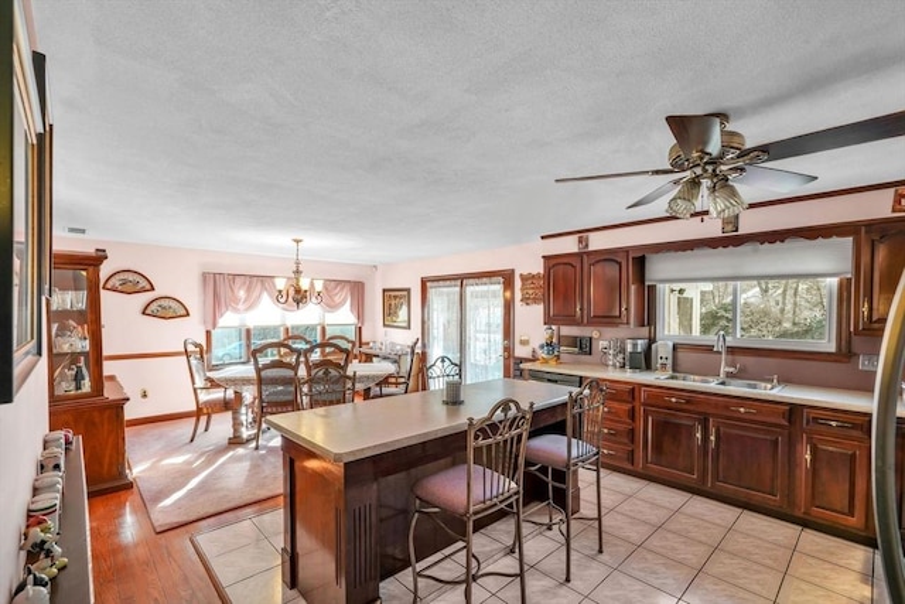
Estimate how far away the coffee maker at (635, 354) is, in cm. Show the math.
Edges: (637, 338), (637, 369)
True size ≈ 29.5 cm
Apparent size = 369 − 338 = 31 px
Focal length ≈ 430 px
Depth = focal length × true size / apparent size = 430 × 29.5 / 31 = 409.2 cm
